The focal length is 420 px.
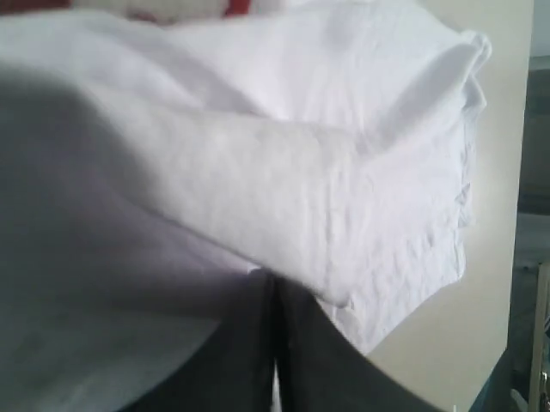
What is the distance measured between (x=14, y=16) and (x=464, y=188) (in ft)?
1.456

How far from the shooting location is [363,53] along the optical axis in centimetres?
25.1

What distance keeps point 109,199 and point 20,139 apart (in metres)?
0.029

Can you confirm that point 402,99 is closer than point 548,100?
Yes

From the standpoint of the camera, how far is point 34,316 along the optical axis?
11.6 cm

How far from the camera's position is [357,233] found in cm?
26.0

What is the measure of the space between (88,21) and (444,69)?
11.96 inches

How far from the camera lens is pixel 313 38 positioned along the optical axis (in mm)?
211

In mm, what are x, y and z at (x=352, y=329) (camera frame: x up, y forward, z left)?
(-89, 266, -50)

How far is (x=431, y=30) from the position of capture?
12.80 inches

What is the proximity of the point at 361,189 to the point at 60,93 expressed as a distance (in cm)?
18.3

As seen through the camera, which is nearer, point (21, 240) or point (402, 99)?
point (21, 240)

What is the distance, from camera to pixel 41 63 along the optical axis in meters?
0.111

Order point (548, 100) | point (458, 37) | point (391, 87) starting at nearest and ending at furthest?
point (391, 87) → point (458, 37) → point (548, 100)

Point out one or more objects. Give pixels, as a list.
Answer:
- shirt [344,172]

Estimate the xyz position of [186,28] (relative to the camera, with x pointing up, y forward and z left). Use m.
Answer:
(0.055, 0.147, 0.030)

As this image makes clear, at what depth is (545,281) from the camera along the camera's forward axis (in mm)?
1556

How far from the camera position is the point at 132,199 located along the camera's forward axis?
13.1 cm
